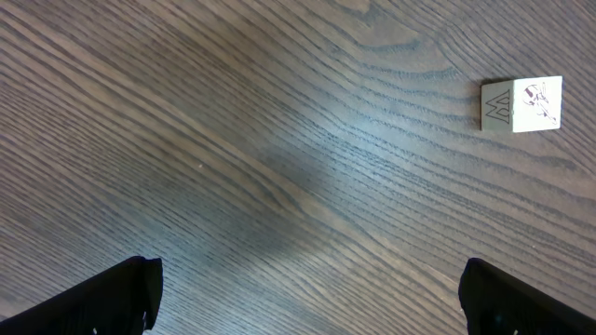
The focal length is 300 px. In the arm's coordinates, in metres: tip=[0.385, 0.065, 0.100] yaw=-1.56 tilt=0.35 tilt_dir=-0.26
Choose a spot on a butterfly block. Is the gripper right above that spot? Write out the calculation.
Butterfly block: pixel (520, 101)
Where the gripper would land: (282, 198)
Gap right in the picture ≈ 0.138 m
Gap up in the picture ≈ 0.064 m
Picture right, in the arm's axes = (cos(yaw), sin(yaw)) = (cos(-1.56), sin(-1.56)) = (0.011, -1.000)
Picture up, in the arm's axes = (-sin(yaw), cos(yaw)) = (1.000, 0.011)
Move = gap right × picture right + gap up × picture up = 0.138 × (0.011, -1.000) + 0.064 × (1.000, 0.011) = (0.066, -0.137) m
Goal = tip + move = (0.385, 0.065) + (0.066, -0.137) = (0.451, -0.072) m
Length of the move = √(0.066² + (-0.137)²) = 0.152 m
Lined up (within 0.02 m)? 0.152 ≥ 0.02, so no
